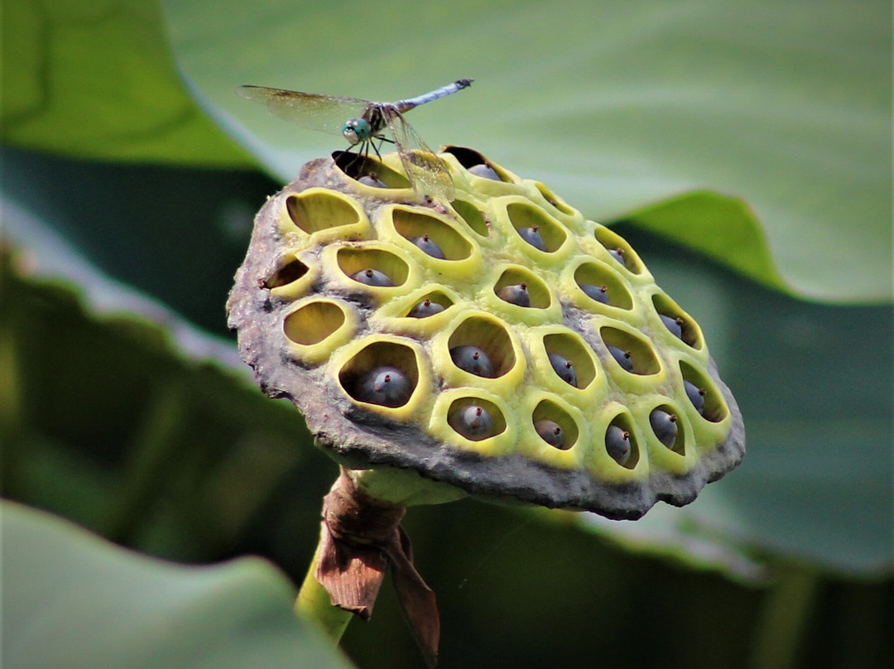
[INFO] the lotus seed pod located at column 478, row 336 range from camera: 29.7 cm.
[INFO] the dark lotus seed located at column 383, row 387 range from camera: 27.9 cm.
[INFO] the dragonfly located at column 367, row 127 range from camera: 32.1 cm.
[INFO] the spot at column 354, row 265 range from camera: 29.9 cm.
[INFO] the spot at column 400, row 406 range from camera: 27.8 cm.
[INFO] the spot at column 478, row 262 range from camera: 30.6 cm.
